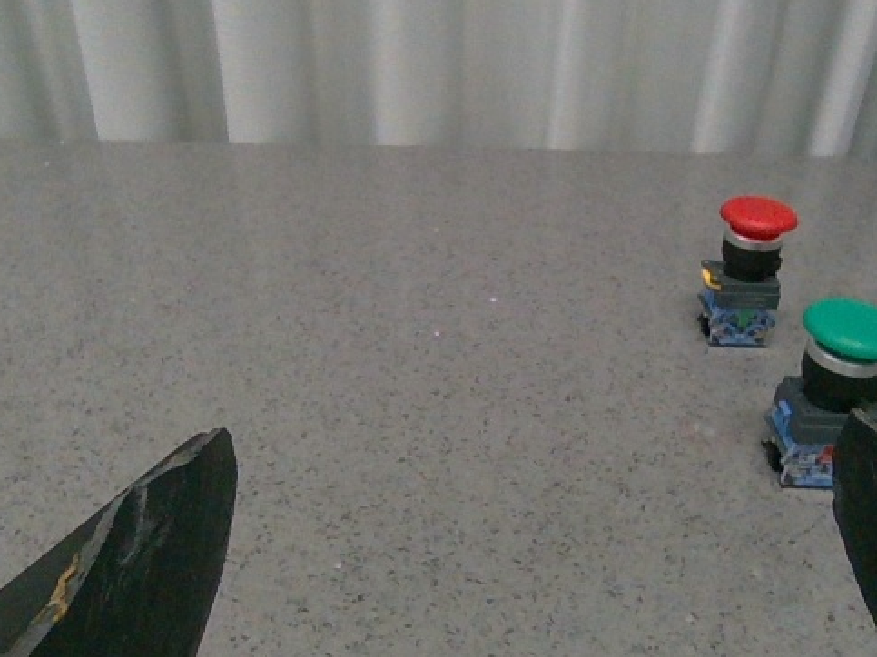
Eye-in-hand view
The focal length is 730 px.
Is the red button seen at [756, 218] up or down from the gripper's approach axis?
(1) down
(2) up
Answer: 1
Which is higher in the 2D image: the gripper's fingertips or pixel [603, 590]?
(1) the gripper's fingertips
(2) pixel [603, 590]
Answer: 1
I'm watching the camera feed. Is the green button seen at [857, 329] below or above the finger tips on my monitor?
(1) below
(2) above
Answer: 2
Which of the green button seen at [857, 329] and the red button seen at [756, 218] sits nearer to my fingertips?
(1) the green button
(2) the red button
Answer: 1
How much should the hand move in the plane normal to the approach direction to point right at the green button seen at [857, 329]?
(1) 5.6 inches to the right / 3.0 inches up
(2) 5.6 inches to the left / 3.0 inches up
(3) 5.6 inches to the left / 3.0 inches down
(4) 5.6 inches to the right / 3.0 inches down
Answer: 4
